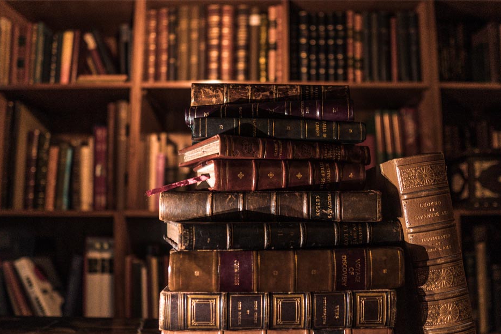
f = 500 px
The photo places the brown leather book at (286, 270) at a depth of 48.2 cm.
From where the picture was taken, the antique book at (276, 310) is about 47.9 cm away.
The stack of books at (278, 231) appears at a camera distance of 48.9 cm.
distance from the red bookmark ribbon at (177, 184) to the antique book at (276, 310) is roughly 17.6 cm
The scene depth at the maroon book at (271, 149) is 52.3 cm.
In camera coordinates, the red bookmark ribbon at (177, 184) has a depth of 54.5 cm.
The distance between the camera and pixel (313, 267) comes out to 48.6 cm.
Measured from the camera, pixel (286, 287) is 48.2 cm away.
